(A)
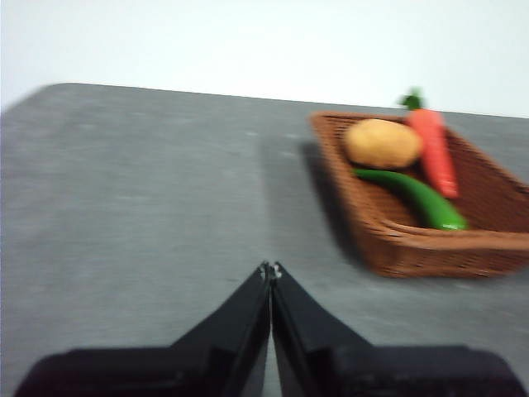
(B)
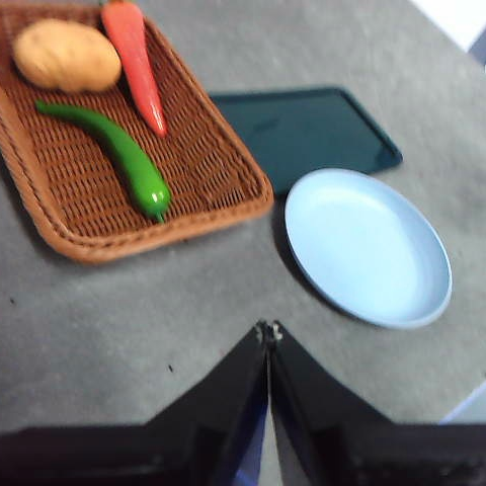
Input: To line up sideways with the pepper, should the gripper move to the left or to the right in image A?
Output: right
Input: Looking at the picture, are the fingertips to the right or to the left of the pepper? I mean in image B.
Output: right
